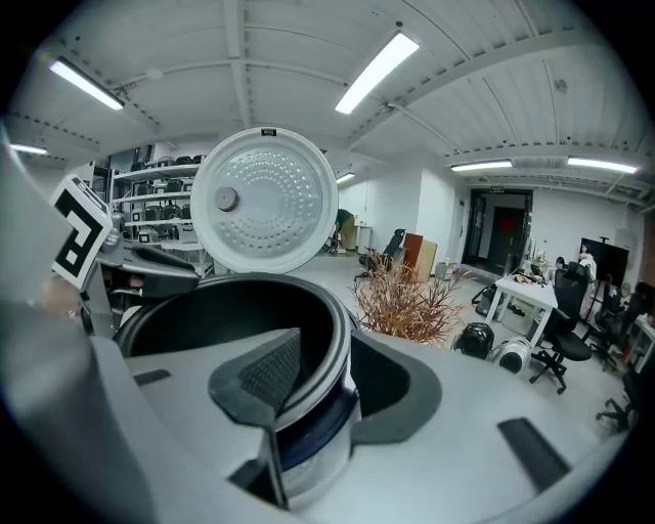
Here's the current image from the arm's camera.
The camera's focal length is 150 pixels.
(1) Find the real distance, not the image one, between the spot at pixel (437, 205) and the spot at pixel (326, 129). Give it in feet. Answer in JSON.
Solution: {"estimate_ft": 9.1}
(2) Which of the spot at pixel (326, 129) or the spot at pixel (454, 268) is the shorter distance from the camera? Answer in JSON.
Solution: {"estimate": "spot at pixel (326, 129)"}
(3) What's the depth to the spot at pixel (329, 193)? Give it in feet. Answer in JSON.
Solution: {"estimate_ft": 0.9}
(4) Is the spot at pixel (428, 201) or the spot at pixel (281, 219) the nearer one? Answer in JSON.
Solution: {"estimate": "spot at pixel (281, 219)"}
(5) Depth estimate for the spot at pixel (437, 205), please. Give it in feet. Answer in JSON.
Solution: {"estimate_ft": 9.4}
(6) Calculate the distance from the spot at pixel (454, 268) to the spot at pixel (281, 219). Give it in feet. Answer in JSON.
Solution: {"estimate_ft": 16.6}
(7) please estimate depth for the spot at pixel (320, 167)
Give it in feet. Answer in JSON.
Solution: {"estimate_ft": 0.8}
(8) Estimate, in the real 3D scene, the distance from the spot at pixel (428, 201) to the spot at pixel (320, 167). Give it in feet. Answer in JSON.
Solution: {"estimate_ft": 11.2}
